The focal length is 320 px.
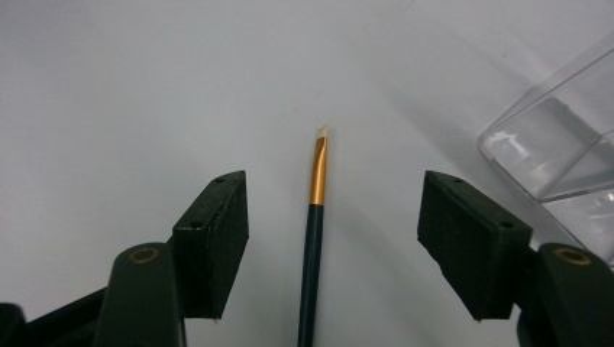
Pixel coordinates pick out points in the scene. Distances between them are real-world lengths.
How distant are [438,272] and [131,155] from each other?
0.531 ft

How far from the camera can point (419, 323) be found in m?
0.143

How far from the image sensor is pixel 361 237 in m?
0.152

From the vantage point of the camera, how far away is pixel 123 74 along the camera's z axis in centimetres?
17.1

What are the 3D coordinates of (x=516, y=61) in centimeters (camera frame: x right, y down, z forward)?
(12.0, -6.4, 17.9)

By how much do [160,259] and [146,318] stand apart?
0.052 ft

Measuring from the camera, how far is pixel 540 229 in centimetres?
15.5

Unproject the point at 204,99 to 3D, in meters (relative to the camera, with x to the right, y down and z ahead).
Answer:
(-0.054, -0.040, 0.168)

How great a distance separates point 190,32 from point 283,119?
0.076 meters

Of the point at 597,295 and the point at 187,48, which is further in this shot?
the point at 187,48

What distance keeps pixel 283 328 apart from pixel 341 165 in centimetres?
8.2

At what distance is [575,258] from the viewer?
0.065m

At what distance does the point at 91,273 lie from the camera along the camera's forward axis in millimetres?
144

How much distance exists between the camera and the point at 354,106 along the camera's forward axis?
0.169 meters

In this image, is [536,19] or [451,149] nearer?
[451,149]

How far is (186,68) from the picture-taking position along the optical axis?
0.173m

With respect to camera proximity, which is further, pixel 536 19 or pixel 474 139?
pixel 536 19
